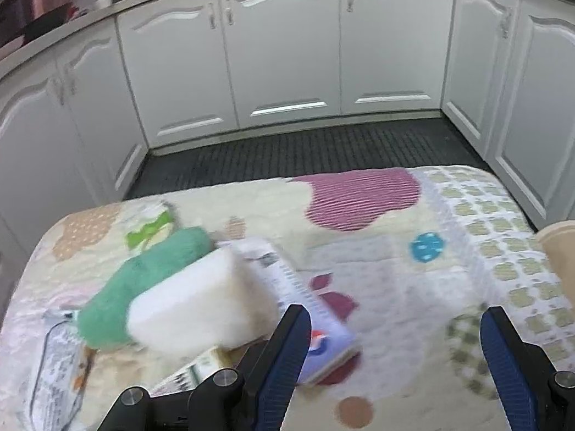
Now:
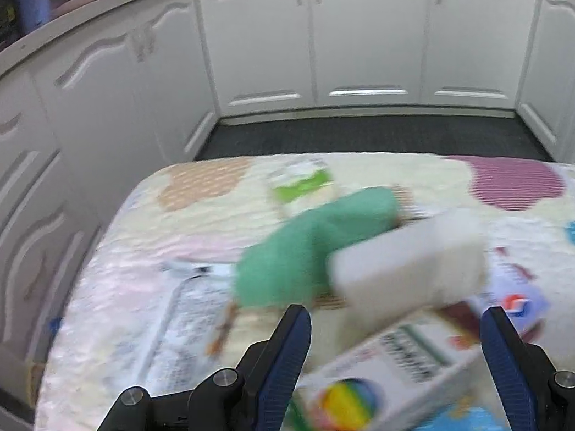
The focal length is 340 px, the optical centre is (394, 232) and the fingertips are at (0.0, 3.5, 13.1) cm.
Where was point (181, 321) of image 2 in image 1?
[51, 362]
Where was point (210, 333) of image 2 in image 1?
[73, 371]
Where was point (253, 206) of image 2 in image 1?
[118, 252]
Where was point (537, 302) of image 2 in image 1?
[341, 337]
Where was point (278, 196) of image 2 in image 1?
[128, 242]
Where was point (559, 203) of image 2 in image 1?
[410, 214]
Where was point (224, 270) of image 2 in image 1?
[76, 316]
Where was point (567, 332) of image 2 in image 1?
[390, 367]
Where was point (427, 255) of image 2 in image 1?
[186, 301]
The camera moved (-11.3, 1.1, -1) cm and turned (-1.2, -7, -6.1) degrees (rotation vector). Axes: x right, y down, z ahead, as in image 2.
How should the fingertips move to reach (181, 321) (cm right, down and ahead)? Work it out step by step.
Match in image 1: (51, 362)
Lens distortion: too large to triangulate
Depth ≈ 18.3 cm
Right of the camera ≈ -13.9 cm
Down from the camera ≈ 5.8 cm
From the fingertips = (right, down, depth) - fingertips = (-13.9, 5.8, 18.3) - (0.0, 3.5, 13.1) = (-13.9, 2.3, 5.2) cm
Would closing now pinch that exact spot? no
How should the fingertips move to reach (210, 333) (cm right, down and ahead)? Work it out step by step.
Match in image 1: (73, 371)
Lens distortion: too large to triangulate
Depth ≈ 19.3 cm
Right of the camera ≈ -12.1 cm
Down from the camera ≈ 6.7 cm
From the fingertips = (right, down, depth) - fingertips = (-12.1, 6.7, 19.3) - (0.0, 3.5, 13.1) = (-12.1, 3.2, 6.2) cm
Would closing now pinch that exact spot? no
